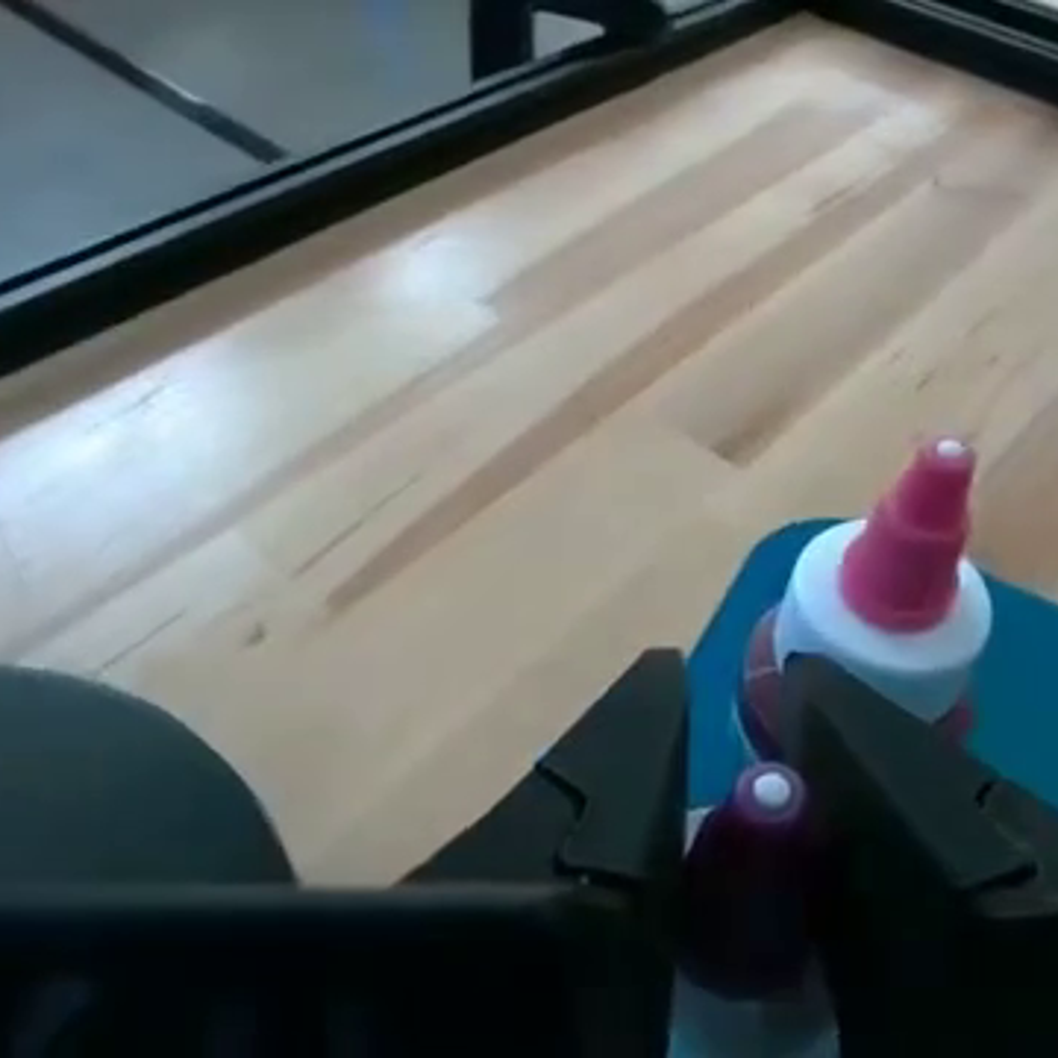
(1) Is the pink-red cap near column 903, row 574 too wide for fingers limited to a 1 in opening? Reply YES or NO.
Solution: NO
(2) Which lateral direction should the purple cap near column 756, row 827 be displaced in so that it is horizontally centred in the frame, the camera remaining stationary?
Solution: Left
(3) Along the camera's axes, how far is it from the pink-red cap near column 903, row 574 to the purple cap near column 756, row 827 in each of left/right, up/down and forward/back?
Solution: Left by 0.8 in, down by 0.9 in and back by 1.2 in
